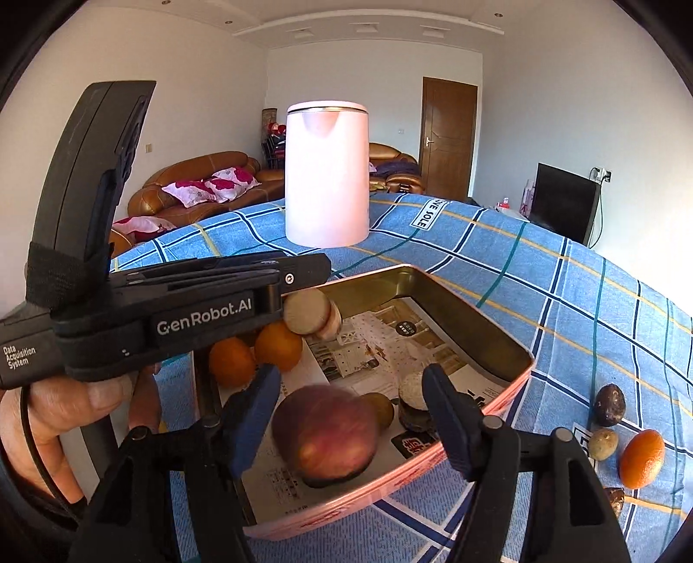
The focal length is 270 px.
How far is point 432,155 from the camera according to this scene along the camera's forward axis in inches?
145.37

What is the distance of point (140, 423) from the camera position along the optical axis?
0.267ft

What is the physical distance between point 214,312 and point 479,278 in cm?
32.8

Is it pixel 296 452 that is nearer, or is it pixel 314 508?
pixel 314 508

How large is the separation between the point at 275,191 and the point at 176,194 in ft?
3.490

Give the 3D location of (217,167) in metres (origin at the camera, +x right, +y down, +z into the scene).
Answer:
(-1.518, -1.504, 2.514)

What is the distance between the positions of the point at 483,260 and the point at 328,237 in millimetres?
228

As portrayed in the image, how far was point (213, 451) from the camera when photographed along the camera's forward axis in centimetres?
6.0

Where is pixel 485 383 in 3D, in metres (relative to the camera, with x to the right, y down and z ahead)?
(0.104, 0.066, 0.179)

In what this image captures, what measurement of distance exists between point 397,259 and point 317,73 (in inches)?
177.91

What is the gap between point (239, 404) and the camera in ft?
0.266

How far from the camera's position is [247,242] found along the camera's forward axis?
0.396 metres

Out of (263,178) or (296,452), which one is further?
(263,178)

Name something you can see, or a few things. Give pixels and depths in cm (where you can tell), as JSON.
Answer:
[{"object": "dark cut fruit", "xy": [413, 405], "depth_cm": 13.8}, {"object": "large reddish-purple fruit", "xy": [325, 438], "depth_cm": 10.4}, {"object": "small pale fruit", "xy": [603, 444]}, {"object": "mandarin", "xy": [642, 457]}, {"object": "small yellowish fruit", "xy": [383, 409], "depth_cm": 15.1}, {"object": "pink-rimmed tin tray", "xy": [511, 381]}]

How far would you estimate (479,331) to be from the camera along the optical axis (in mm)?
187

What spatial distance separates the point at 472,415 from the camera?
0.245 ft

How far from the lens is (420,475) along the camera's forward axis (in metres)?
0.129

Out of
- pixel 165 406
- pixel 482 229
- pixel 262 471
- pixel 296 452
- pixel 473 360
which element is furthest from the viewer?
pixel 482 229
